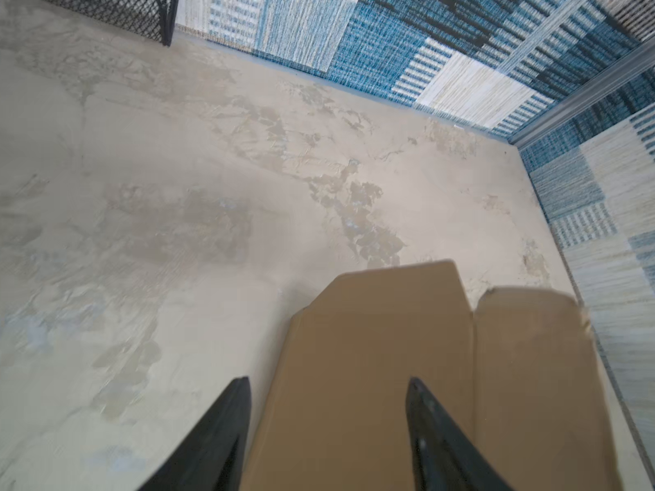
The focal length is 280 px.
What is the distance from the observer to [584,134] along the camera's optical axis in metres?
0.62

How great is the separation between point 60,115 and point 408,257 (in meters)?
0.44

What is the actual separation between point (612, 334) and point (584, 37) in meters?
0.54

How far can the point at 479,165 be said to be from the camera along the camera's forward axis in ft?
1.95

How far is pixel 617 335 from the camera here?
22.26 inches

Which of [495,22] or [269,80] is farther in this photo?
[495,22]

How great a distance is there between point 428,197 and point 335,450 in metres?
0.40

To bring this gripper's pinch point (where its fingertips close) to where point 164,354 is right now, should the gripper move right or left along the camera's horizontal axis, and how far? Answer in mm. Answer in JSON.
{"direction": "left", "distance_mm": 145}

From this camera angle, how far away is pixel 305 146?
39.9cm

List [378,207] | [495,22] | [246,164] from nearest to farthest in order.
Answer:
[246,164] < [378,207] < [495,22]

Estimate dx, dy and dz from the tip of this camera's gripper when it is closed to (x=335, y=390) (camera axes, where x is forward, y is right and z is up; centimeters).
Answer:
(11.4, 0.7, -5.4)

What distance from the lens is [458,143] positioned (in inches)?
23.15

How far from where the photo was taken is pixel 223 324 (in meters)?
0.28

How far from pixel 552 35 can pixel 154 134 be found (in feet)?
2.20

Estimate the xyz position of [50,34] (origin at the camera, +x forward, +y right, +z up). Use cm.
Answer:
(29.5, -30.7, 21.9)

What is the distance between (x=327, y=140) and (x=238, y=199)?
0.17 metres

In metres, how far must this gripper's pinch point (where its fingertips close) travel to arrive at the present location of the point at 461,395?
0.09

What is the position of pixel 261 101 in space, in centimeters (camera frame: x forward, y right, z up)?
(39.2, -9.5, 19.5)

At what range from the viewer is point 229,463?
0.263 ft

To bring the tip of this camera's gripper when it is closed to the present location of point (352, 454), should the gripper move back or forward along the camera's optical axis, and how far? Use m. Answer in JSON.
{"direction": "forward", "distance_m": 0.081}

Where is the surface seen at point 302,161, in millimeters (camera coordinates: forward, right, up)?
(387, -36, 112)

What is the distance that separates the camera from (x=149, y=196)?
0.938ft

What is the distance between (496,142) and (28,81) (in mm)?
814

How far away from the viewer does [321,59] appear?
468 millimetres

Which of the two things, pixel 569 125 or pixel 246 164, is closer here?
pixel 246 164

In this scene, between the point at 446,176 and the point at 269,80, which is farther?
the point at 446,176

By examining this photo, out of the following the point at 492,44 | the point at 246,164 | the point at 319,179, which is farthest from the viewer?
the point at 492,44
